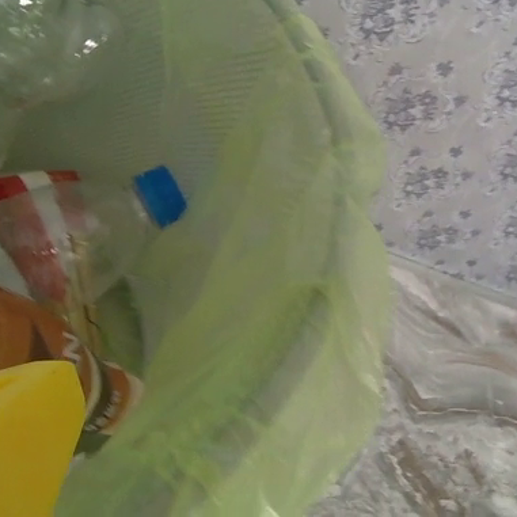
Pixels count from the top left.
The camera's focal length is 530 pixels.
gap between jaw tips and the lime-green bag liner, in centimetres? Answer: Right now, the lime-green bag liner is 17.1 cm from the gripper tips.
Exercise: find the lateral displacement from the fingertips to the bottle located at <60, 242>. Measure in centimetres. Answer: With respect to the gripper tips, the lateral displacement of the bottle located at <60, 242> is 13.6 cm to the left.
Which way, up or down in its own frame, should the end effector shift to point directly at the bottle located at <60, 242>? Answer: In the gripper frame, pointing straight at the bottle located at <60, 242> requires the gripper to move down.
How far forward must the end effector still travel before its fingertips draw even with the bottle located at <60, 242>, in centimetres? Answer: To be level with the bottle located at <60, 242>, the gripper must still advance 14.9 cm.
